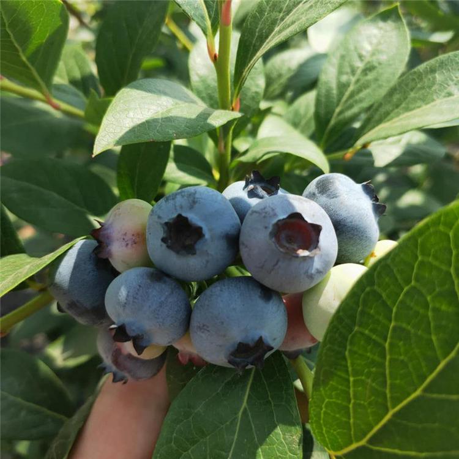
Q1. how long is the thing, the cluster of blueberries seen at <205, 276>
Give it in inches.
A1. It's 2.4 in long.

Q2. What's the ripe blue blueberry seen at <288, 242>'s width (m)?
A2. 0.017 m, roughly.

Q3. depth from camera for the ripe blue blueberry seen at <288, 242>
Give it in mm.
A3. 122 mm, roughly.

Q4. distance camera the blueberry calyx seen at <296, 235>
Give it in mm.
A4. Roughly 122 mm.

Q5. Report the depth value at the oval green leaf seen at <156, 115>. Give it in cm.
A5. I'd estimate 13.2 cm.

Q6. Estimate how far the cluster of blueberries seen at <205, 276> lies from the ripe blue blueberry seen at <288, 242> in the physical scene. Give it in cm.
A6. About 1.7 cm.

